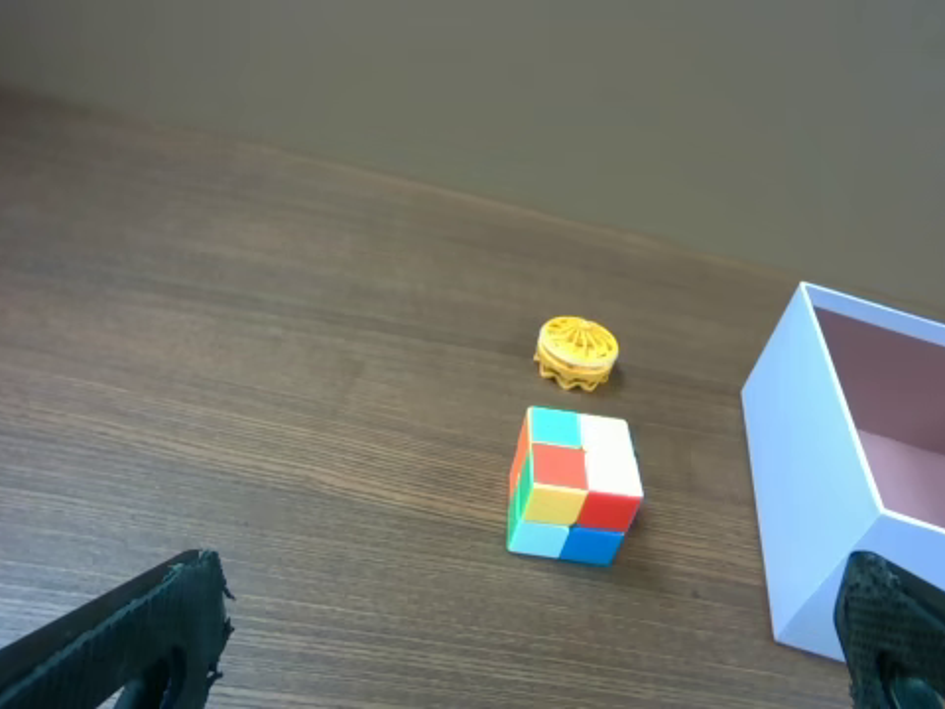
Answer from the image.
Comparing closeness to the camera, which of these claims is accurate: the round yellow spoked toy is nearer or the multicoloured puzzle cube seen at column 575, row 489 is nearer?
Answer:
the multicoloured puzzle cube is nearer
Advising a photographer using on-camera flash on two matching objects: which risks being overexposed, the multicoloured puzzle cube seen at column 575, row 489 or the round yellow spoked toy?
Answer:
the multicoloured puzzle cube
